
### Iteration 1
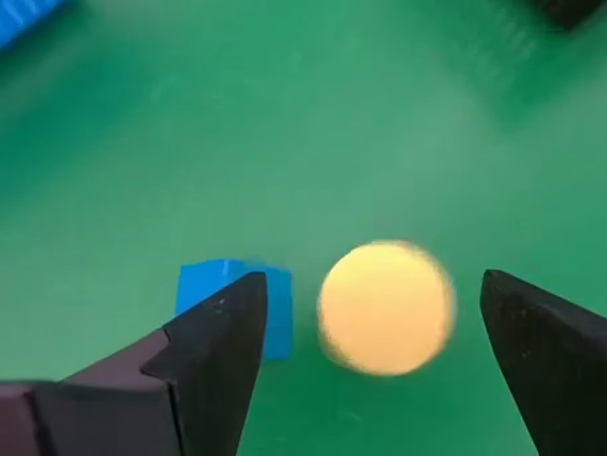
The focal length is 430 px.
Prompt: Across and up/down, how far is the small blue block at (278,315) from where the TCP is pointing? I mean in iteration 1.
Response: About 2.8 centimeters to the left and 2.2 centimeters down.


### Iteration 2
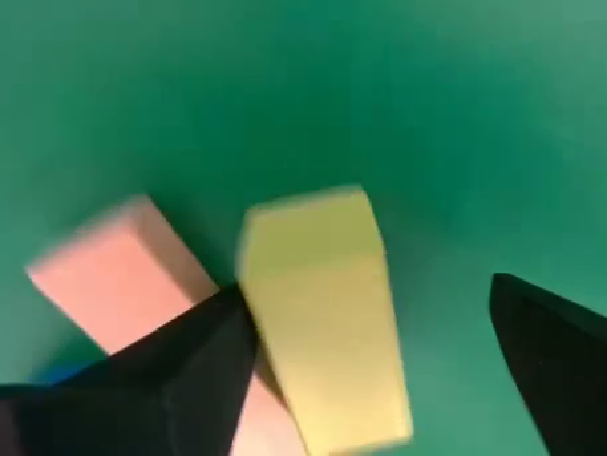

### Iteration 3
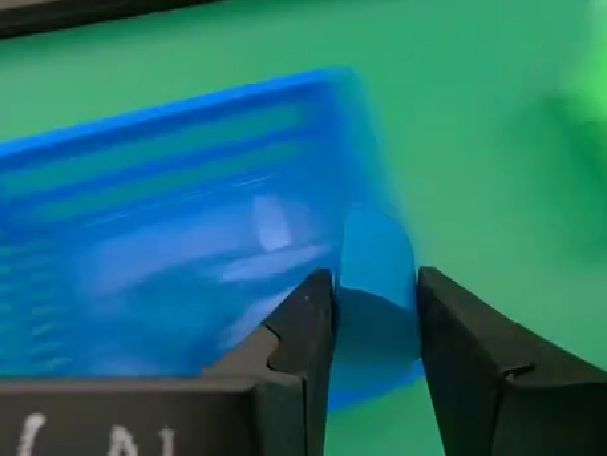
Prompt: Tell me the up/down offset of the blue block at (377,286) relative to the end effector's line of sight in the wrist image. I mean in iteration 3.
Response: Jog 1.2 centimeters up.

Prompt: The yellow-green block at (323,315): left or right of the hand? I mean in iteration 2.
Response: Left.

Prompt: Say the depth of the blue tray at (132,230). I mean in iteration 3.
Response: Estimated at 19.1 centimeters.

